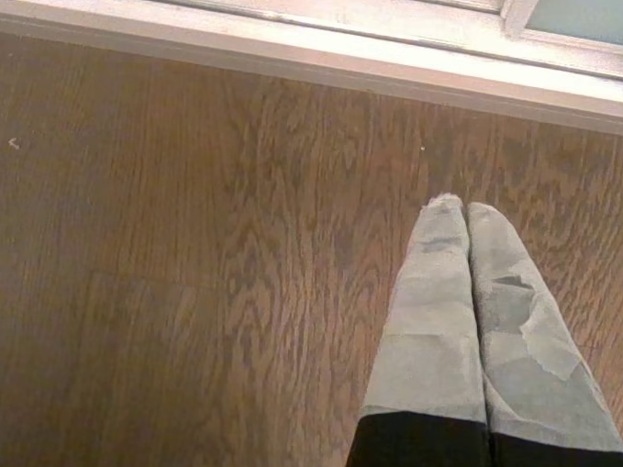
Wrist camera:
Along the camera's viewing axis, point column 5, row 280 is 65.7 cm out.
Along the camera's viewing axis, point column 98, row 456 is 63.7 cm out.
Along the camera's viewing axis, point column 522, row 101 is 56.4 cm out.
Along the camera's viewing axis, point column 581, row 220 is 58.8 cm out.
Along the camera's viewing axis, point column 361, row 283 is 61.4 cm out.
